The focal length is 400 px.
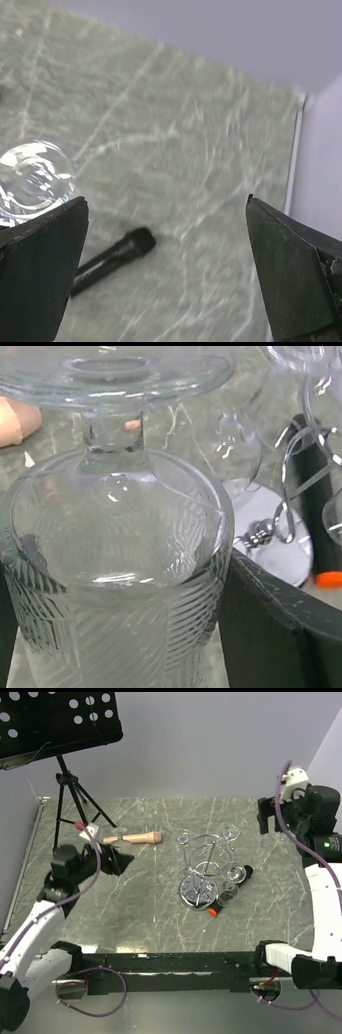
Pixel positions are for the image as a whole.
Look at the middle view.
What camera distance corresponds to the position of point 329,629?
0.236 feet

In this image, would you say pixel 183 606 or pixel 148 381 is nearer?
pixel 148 381

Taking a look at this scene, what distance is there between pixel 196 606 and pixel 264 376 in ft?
1.902

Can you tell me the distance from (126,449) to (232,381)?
0.528m

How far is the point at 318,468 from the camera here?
1.668 ft

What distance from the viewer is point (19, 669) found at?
312 millimetres

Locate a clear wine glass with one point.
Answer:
(117, 598)

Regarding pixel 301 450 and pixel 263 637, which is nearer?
pixel 263 637

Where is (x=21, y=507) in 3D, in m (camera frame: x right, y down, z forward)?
(-0.041, -0.003, 0.105)

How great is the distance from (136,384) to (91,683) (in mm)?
83

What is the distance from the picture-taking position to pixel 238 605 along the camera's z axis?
0.382ft

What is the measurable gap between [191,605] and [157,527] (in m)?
0.024

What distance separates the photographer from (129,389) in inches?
3.18

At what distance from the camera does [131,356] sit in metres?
0.090

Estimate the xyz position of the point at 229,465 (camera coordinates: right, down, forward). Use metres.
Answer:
(0.072, -0.064, 0.500)

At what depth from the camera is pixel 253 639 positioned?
10.2 cm

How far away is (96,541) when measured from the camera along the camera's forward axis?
101 millimetres

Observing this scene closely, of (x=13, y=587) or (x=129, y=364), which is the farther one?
(x=13, y=587)
